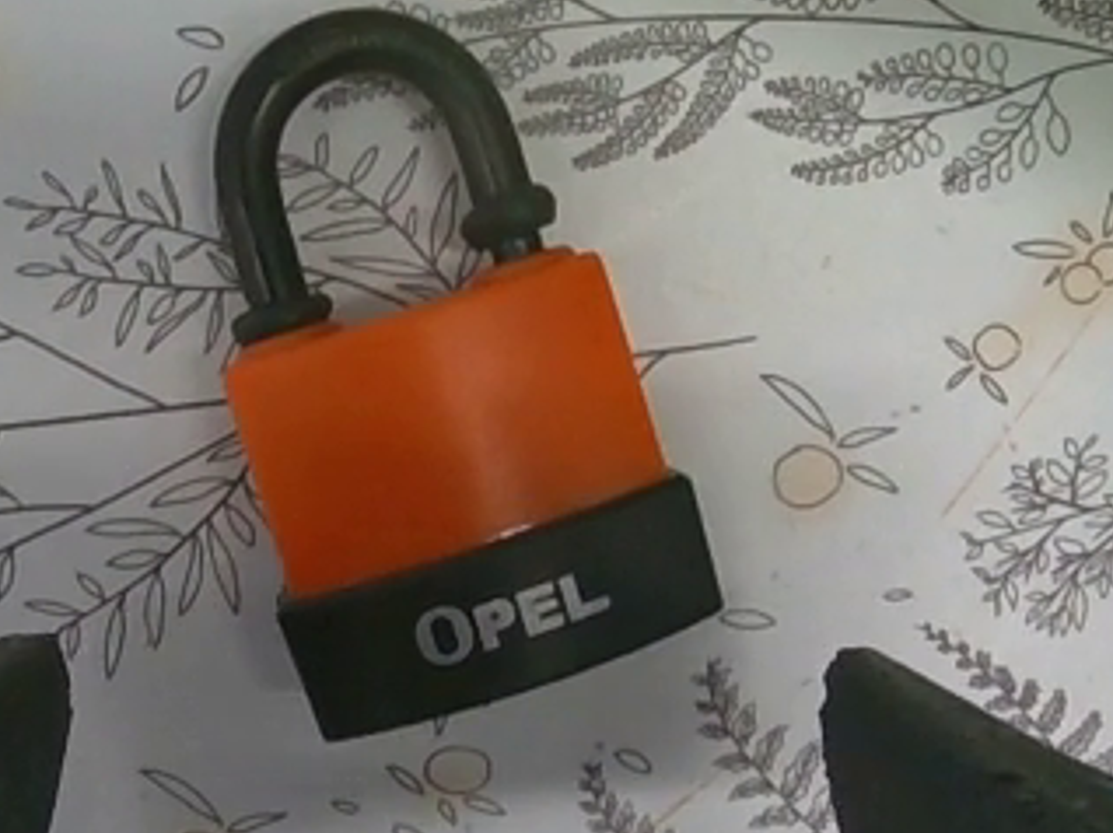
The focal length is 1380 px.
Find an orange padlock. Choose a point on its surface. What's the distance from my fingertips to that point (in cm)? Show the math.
Where the fingertips would meet: pixel (439, 679), depth ≈ 14.9 cm
Orange padlock: pixel (484, 526), depth ≈ 14.0 cm
Ahead = object depth − fingertip depth = 14.0 − 14.9 = -0.9 cm
Right of the fingertips ≈ 0.5 cm
Down from the fingertips ≈ -1.7 cm
Straight-line distance = √(ahead² + right² + down²) = √((-0.9)² + 0.5² + (-1.7)²) = 2.0 cm
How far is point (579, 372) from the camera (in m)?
0.140
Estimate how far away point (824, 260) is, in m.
0.161
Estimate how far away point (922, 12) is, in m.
0.155
